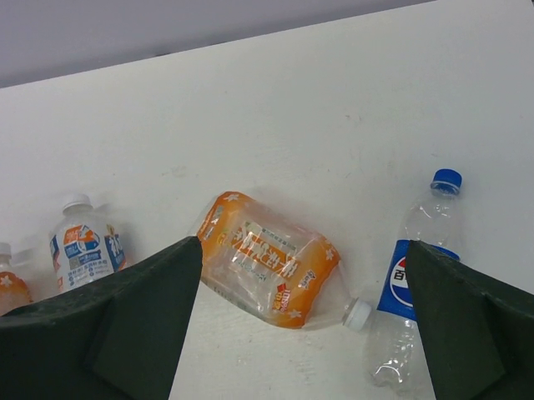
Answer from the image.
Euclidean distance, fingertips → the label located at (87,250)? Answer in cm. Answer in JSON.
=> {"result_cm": 34.5}
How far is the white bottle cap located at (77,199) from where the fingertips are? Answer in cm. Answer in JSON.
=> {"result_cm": 40.7}
